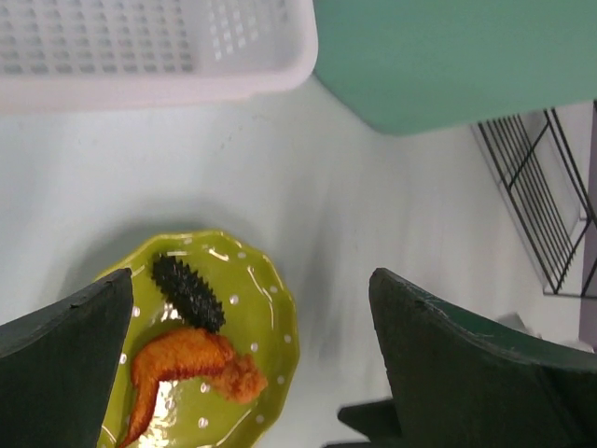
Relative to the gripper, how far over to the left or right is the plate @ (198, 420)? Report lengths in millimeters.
left: 44 millimeters

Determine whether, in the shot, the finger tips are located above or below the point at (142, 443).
above

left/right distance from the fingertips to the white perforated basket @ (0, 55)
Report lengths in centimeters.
left: 16.4 centimeters

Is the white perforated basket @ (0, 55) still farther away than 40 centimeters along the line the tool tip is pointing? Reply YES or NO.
NO

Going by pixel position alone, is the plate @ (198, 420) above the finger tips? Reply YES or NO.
NO

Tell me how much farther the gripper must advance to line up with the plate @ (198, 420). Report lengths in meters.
approx. 0.005 meters

